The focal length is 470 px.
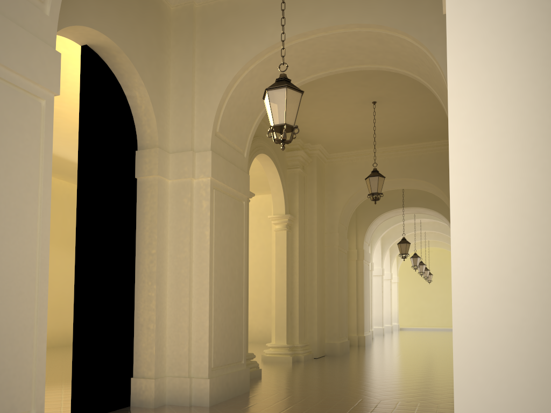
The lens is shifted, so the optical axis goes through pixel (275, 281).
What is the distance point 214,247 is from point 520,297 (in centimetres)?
612

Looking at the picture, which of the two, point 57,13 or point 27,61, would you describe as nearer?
point 27,61

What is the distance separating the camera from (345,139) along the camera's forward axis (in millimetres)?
14101

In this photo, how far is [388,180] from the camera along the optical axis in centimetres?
1512

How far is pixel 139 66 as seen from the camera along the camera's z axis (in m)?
6.97

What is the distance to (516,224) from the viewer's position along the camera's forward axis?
1.79 m

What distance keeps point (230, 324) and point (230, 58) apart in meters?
4.29

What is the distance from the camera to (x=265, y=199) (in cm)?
2134

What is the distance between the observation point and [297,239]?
46.0ft

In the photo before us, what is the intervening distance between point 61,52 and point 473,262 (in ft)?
33.9

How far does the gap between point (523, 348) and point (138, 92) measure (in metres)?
6.95

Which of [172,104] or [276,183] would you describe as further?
[276,183]

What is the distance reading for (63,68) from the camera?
1021 centimetres

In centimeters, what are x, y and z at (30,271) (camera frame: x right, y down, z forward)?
(-223, -9, 429)

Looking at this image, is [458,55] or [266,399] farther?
[266,399]

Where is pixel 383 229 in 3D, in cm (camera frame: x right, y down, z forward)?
(565, -272, 2454)

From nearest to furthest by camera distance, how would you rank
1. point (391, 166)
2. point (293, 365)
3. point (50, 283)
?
point (293, 365)
point (391, 166)
point (50, 283)

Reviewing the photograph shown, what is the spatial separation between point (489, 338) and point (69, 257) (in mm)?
19839

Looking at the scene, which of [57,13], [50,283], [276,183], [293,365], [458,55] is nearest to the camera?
[458,55]

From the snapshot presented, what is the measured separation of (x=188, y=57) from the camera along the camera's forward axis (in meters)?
7.63

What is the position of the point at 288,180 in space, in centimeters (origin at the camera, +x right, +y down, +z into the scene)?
(38, -306, 1424)

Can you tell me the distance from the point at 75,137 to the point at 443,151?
1121cm

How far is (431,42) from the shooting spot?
635 centimetres
